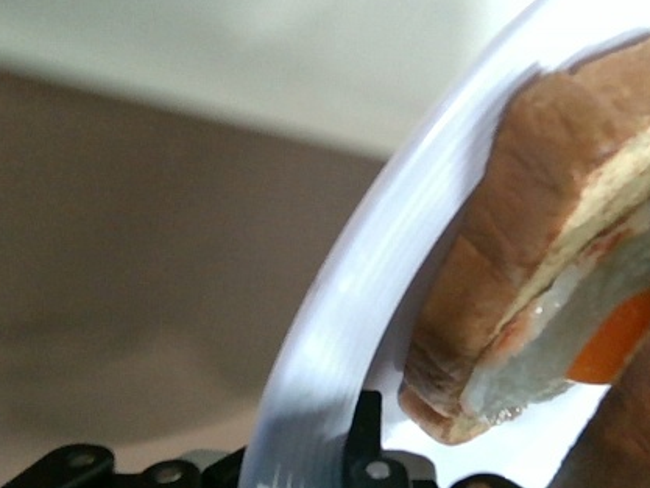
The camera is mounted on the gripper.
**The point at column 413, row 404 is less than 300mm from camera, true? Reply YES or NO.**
YES.

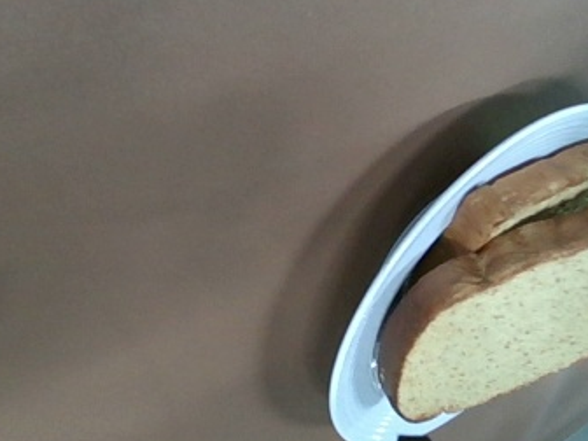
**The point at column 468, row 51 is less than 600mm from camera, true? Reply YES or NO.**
YES.

